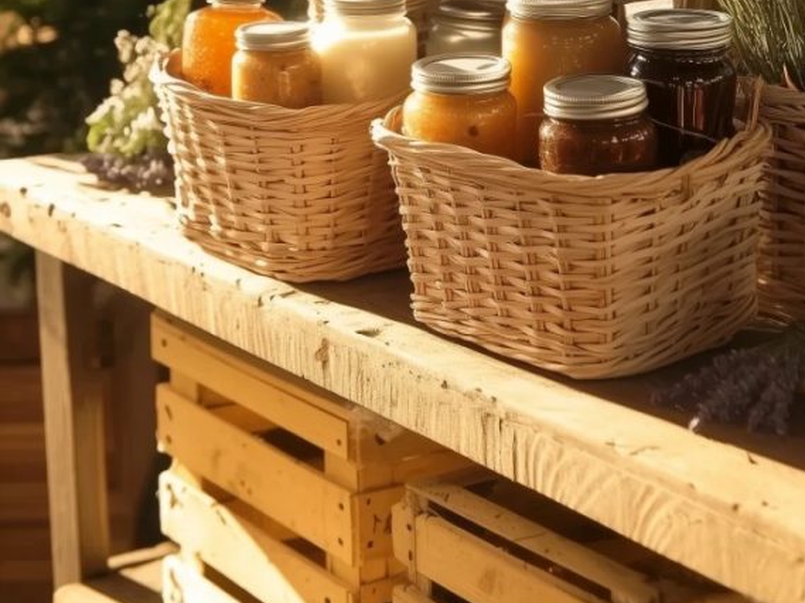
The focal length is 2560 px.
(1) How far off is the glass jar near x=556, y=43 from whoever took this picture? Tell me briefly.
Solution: Approximately 1.69 meters.
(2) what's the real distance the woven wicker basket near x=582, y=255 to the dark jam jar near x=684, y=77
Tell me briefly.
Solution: Roughly 0.14 meters in a straight line.
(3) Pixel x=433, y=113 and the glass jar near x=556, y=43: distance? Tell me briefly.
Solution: ~0.11 meters
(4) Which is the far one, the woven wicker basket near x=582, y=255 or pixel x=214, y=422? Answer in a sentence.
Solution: It would be pixel x=214, y=422.
